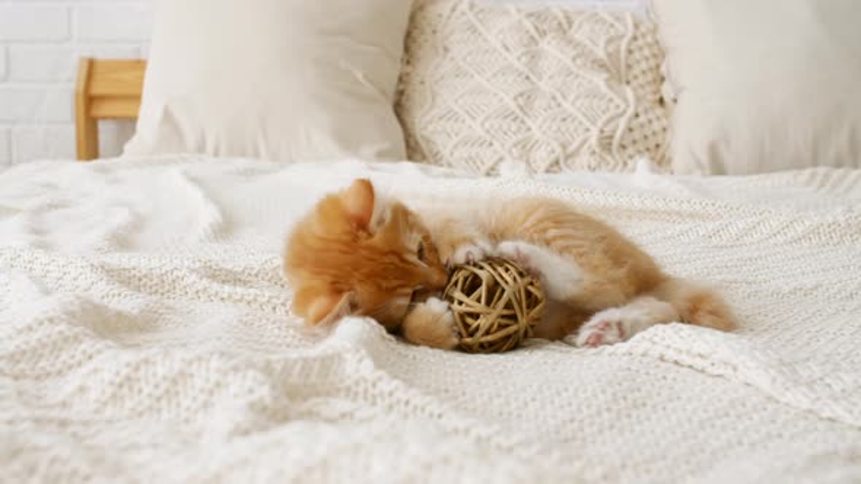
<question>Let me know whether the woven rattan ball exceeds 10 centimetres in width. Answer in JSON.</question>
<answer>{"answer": false}</answer>
